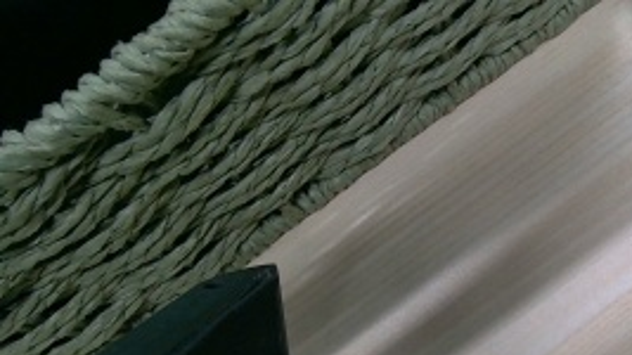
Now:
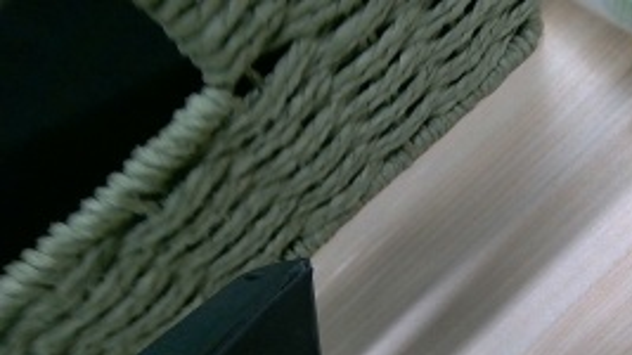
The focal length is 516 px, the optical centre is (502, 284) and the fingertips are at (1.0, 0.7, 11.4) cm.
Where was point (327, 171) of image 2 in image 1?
[356, 105]
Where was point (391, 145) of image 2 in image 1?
[434, 83]
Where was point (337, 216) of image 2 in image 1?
[361, 160]
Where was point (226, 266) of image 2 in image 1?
[227, 204]
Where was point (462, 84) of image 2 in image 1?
[526, 19]
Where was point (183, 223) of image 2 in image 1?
[175, 148]
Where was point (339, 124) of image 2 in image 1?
[377, 48]
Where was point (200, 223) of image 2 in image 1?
[196, 150]
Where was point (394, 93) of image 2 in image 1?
[446, 19]
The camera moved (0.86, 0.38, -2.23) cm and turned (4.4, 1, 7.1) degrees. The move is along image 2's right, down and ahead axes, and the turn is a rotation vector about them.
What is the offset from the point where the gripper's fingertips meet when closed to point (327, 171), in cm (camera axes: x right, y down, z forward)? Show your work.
In image 1: (356, 105)
Lens distortion: small
With the camera's turn undone = (356, 105) rotated by (-4.4, -1, -7.1) degrees = (331, 167)
Shift in x = 331 - 327 = 4 px, too small to triangulate
Depth ≈ 14.6 cm
Right of the camera = (x - centre x) × depth / focal length = (327 - 502) × 14.6 / 516 = -5.0 cm
Down from the camera = (y - centre y) × depth / focal length = (171 - 284) × 14.6 / 516 = -3.2 cm
Offset = (right, down, depth) - fingertips = (-5.0, -3.2, 14.6) - (1.0, 0.7, 11.4) = (-6.0, -3.9, 3.2) cm
Between the fingers? no
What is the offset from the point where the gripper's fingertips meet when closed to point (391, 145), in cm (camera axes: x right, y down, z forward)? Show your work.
In image 1: (434, 83)
Lens distortion: small
With the camera's turn undone = (434, 83) rotated by (-4.4, -1, -7.1) degrees = (405, 137)
Shift in x = 405 - 391 = 14 px
Pixels from centre = 405 - 502 = -97 px
Depth = (focal length × move right - pixels from centre × move ahead) / shift = (516 × 0.86 - (-97) × (-2.23)) / 14 = (443.76 - 216.31) / 14 = 227.45 / 14 = 16.2 cm
Right of the camera = (x - centre x) × depth / focal length = (391 - 502) × 16.2 / 516 = -3.5 cm
Down from the camera = (y - centre y) × depth / focal length = (145 - 284) × 16.2 / 516 = -4.4 cm
Offset = (right, down, depth) - fingertips = (-3.5, -4.4, 16.2) - (1.0, 0.7, 11.4) = (-4.5, -5.1, 4.8) cm
Between the fingers? no
